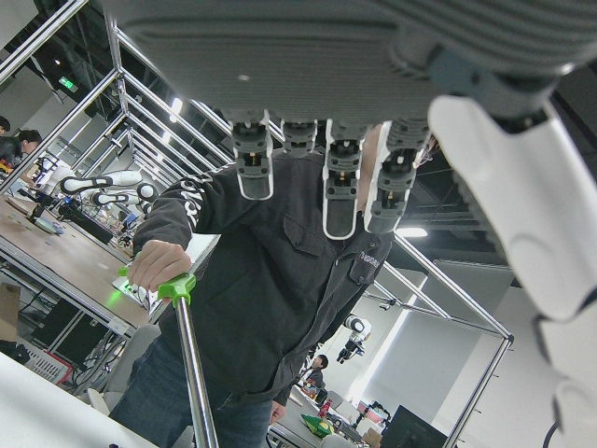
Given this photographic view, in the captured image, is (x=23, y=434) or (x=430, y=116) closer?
(x=430, y=116)

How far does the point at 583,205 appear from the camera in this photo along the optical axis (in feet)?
0.231

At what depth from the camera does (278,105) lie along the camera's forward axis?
0.334ft

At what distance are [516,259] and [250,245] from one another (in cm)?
107.7

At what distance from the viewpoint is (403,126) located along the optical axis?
16.7cm

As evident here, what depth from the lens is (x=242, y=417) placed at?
3.708ft

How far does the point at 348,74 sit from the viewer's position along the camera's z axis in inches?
3.49

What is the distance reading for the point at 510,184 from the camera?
0.248 ft

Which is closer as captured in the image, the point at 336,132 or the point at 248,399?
the point at 336,132

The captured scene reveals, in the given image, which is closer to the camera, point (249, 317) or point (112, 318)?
point (249, 317)

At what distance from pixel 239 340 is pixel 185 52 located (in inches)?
42.56

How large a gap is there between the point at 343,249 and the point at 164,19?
42.91 inches

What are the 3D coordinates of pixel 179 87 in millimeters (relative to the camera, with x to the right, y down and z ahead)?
(-28, -31, 99)

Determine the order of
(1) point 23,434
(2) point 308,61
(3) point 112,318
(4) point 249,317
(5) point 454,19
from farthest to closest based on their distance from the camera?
(3) point 112,318 > (4) point 249,317 > (1) point 23,434 > (2) point 308,61 > (5) point 454,19

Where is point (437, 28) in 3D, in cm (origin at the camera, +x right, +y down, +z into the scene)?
(2.1, -3.0, 6.7)

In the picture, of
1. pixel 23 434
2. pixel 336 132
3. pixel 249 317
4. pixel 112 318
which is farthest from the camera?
pixel 112 318

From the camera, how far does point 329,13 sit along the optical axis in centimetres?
7.5

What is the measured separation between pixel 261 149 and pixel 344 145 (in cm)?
3.8

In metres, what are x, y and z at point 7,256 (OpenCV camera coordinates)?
(-1.183, 0.139, 1.740)

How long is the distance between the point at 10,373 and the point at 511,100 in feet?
3.371

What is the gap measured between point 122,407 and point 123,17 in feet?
3.955

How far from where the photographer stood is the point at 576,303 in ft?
0.243

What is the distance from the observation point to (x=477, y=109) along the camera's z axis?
0.076 m
